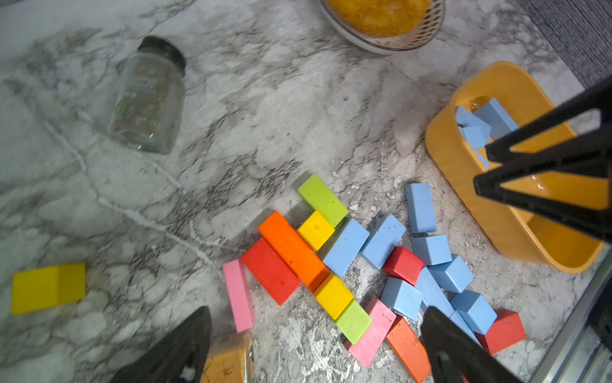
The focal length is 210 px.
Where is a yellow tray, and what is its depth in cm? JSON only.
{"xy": [530, 238], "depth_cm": 23.3}
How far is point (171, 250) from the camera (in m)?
0.218
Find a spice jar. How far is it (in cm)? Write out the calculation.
Position in the image: (145, 120)
Endpoints: (137, 148), (166, 40)
Apparent span = sqrt((166 - 137)^2 + (148 - 40)^2) = 112 px
True span: about 10.7 cm
Depth = focal length * true span / apparent span = 210 * 10.7 / 112 = 20.1 cm
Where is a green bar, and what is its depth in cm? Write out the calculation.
Position in the image: (313, 190)
Endpoints: (305, 182), (341, 220)
Apparent span = sqrt((341 - 305)^2 + (220 - 182)^2) = 52 px
True span: about 5.8 cm
Depth = focal length * true span / apparent span = 210 * 5.8 / 52 = 23.4 cm
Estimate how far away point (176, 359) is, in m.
0.072
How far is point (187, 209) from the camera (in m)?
0.228
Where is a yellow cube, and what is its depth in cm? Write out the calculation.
Position in the image: (315, 230)
Endpoints: (305, 241), (326, 220)
Apparent span = sqrt((326 - 305)^2 + (241 - 220)^2) = 30 px
True span: about 3.0 cm
Depth = focal length * true span / apparent span = 210 * 3.0 / 30 = 21.0 cm
